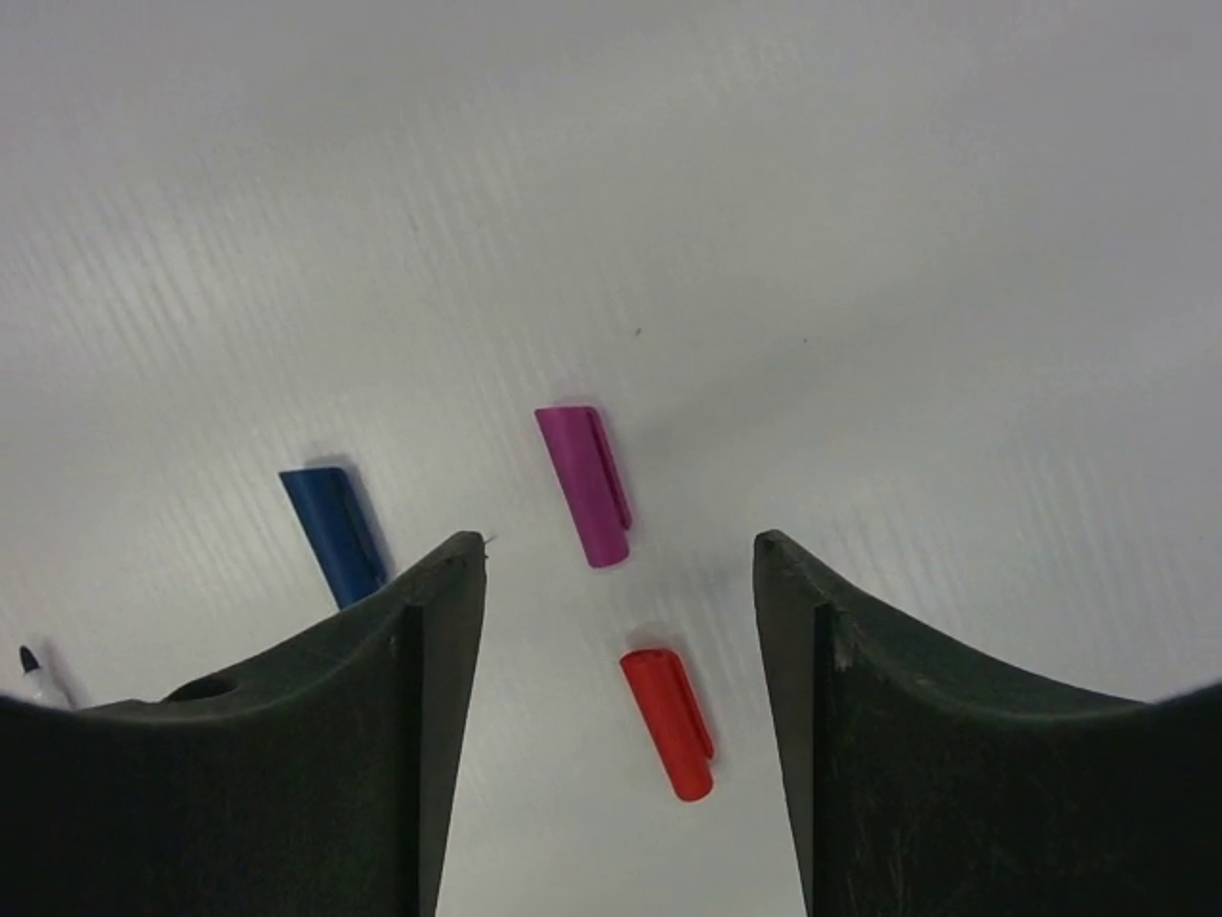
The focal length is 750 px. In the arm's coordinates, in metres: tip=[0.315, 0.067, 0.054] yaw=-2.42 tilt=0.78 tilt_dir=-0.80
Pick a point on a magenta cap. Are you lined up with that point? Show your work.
Magenta cap: at (575, 434)
Where the gripper would land if it went straight down: (627, 514)
Offset right in the image ≈ -0.012 m
Offset up in the image ≈ 0.020 m
Image right, in the arm's axes = (cos(yaw), sin(yaw)) = (cos(-2.42), sin(-2.42)) = (-0.751, -0.661)
Image up, in the arm's axes = (-sin(yaw), cos(yaw)) = (0.661, -0.751)
Move = offset right * image right + offset up * image up = -0.012 * (-0.751, -0.661) + 0.020 * (0.661, -0.751) = (0.022, -0.007) m
Goal = tip + move = (0.315, 0.067) + (0.022, -0.007) = (0.337, 0.060) m
Length of the move = sqrt(0.022^2 + (-0.007)^2) = 0.023 m
Lined up (within 0.02 m)? 0.023 >= 0.02, so no
